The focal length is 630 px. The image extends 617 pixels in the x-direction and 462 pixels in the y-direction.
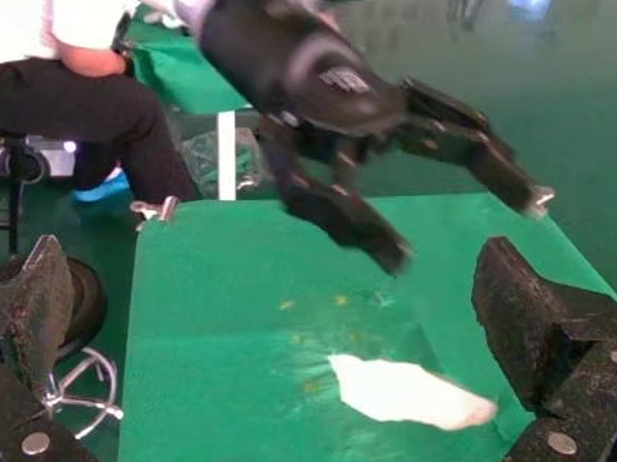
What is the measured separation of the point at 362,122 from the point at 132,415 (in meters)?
0.401

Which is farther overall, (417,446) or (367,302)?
(367,302)

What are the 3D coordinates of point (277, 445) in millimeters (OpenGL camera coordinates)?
(-32, -203, -595)

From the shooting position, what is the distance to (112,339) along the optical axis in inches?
64.27

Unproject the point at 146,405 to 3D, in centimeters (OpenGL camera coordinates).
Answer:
(-16.4, -17.6, -61.5)

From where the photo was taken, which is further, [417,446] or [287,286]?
[287,286]

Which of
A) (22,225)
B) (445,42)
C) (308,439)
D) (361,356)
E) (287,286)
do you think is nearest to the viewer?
(308,439)

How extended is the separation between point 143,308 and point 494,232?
0.499 m

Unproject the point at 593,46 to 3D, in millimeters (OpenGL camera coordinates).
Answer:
(1544, 1017, -3609)

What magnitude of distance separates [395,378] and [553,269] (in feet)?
0.988

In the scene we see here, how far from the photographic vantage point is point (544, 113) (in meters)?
2.918

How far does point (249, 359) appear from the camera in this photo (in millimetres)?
682

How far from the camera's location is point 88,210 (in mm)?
2185

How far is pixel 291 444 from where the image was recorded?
59.9 cm

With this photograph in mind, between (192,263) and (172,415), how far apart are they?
0.807 ft

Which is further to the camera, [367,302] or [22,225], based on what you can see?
[22,225]

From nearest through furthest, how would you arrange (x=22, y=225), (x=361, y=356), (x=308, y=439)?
1. (x=308, y=439)
2. (x=361, y=356)
3. (x=22, y=225)

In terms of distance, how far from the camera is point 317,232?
0.887 meters

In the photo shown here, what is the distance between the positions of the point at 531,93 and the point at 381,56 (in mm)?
775

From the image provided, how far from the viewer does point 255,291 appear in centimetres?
77.8

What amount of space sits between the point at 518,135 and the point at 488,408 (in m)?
2.273

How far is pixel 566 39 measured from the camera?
367.6 centimetres

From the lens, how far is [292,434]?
60.7 cm
